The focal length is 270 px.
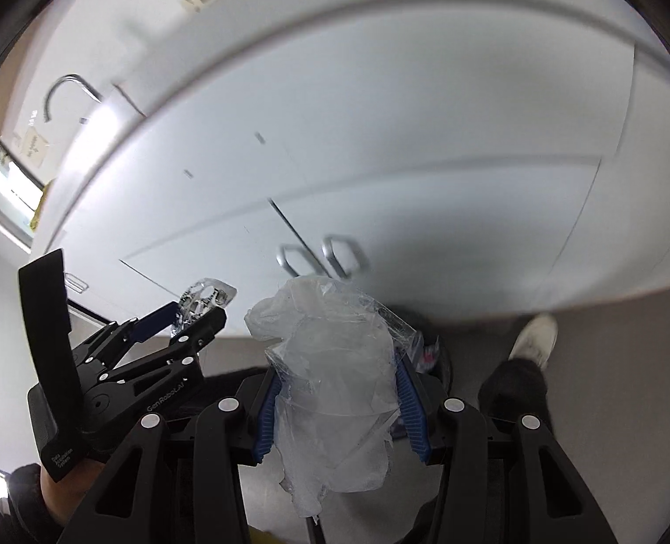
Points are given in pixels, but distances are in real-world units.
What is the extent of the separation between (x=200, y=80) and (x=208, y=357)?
1019mm

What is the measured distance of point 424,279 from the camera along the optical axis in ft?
1.552

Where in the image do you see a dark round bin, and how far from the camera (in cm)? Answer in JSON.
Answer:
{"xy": [429, 353], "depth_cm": 51.0}

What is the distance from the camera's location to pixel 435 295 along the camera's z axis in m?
0.532

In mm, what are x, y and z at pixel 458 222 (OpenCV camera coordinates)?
(161, -66, 325)

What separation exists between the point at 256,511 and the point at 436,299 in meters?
0.878

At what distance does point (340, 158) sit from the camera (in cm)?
23.4

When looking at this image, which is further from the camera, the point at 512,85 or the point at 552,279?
the point at 552,279

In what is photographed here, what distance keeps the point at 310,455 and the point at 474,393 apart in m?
0.657

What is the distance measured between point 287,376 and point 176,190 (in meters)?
0.267

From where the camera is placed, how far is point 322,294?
0.407 feet

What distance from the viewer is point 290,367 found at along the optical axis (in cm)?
10.2

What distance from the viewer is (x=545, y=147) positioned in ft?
0.591

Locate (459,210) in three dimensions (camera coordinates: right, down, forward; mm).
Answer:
(152, -77, 302)

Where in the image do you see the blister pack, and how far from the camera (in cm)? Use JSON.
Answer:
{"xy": [205, 298], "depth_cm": 21.4}

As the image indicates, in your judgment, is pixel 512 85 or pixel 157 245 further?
pixel 157 245

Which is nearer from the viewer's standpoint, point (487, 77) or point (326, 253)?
point (487, 77)

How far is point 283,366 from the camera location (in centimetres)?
10.2

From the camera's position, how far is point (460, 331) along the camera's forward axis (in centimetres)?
68.7
